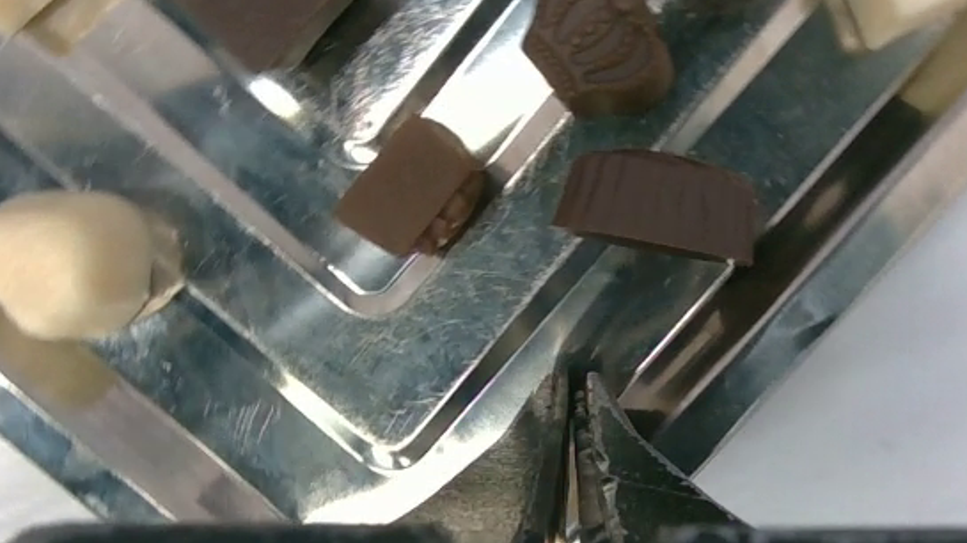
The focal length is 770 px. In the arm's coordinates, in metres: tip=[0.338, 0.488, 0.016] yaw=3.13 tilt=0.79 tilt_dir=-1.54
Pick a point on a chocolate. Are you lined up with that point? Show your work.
Chocolate: pixel (595, 48)
Spot straight below the gripper: (570, 383)
Offset right in the image ≈ 0.005 m
Offset up in the image ≈ 0.062 m
Image right, in the arm's axes = (cos(yaw), sin(yaw)) = (cos(3.13), sin(3.13)) = (-1.000, 0.012)
Image up, in the arm's axes = (-sin(yaw), cos(yaw)) = (-0.012, -1.000)
Move = offset right × image right + offset up × image up = 0.005 × (-1.000, 0.012) + 0.062 × (-0.012, -1.000) = (-0.006, -0.062) m
Target = tip + move = (0.338, 0.488) + (-0.006, -0.062) = (0.332, 0.426) m
Length of the move = √((-0.006)² + (-0.062)²) = 0.062 m
Lined up (within 0.02 m)? 0.062 ≥ 0.02, so no
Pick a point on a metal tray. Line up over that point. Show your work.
Metal tray: pixel (339, 364)
Spot straight below the gripper: (570, 383)
Offset right in the image ≈ -0.047 m
Offset up in the image ≈ 0.003 m
Image right, in the arm's axes = (cos(yaw), sin(yaw)) = (cos(3.13), sin(3.13)) = (-1.000, 0.012)
Image up, in the arm's axes = (-sin(yaw), cos(yaw)) = (-0.012, -1.000)
Move = offset right × image right + offset up × image up = -0.047 × (-1.000, 0.012) + 0.003 × (-0.012, -1.000) = (0.047, -0.004) m
Target = tip + move = (0.338, 0.488) + (0.047, -0.004) = (0.385, 0.484) m
Length of the move = √(0.047² + (-0.004)²) = 0.047 m
Lined up before the move (within 0.02 m)? 0.047 ≥ 0.02, so no
